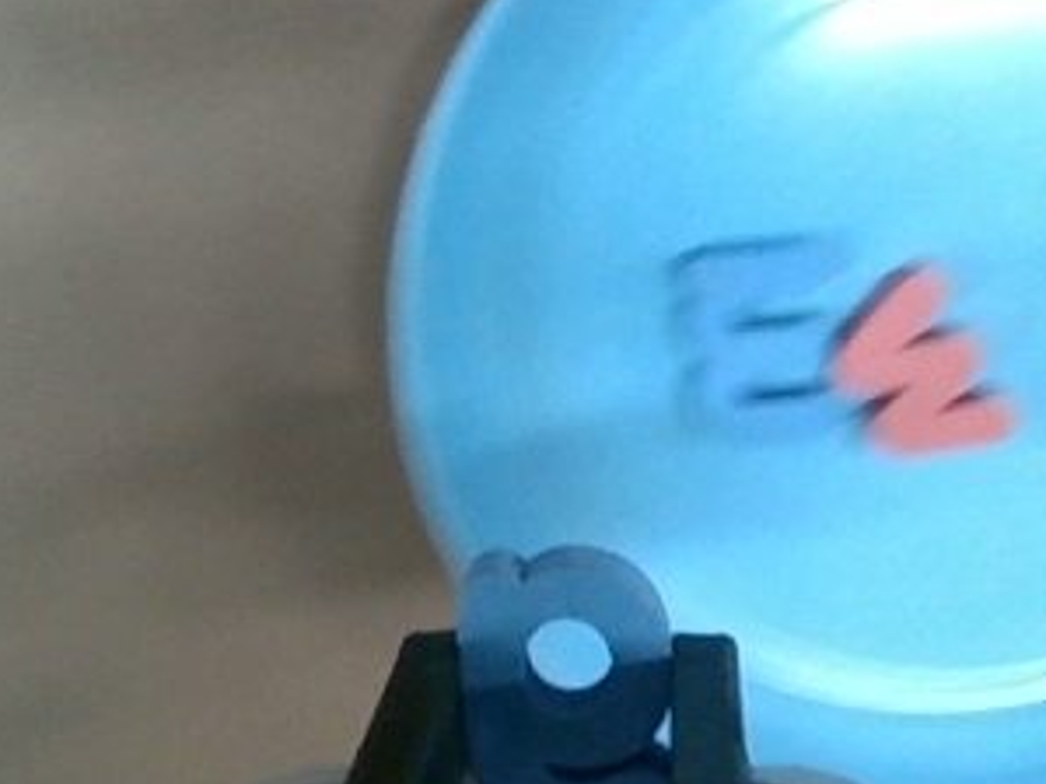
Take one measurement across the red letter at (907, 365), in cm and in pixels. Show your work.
True size ≈ 3.1 cm
Opposite edges: (871, 298), (952, 449)
Size in the image = sqrt((952 - 871)^2 + (449 - 298)^2) = 171 px
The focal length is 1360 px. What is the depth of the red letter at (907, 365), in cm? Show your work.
Depth = focal length * true size / size in the image = 1360 * 3.1 / 171 = 24.7 cm
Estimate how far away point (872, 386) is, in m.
0.238
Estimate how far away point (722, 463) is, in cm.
24.7
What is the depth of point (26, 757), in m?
0.263
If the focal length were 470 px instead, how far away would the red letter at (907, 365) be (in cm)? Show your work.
Depth = focal length * true size / size in the image = 470 * 3.1 / 171 = 8.5 cm
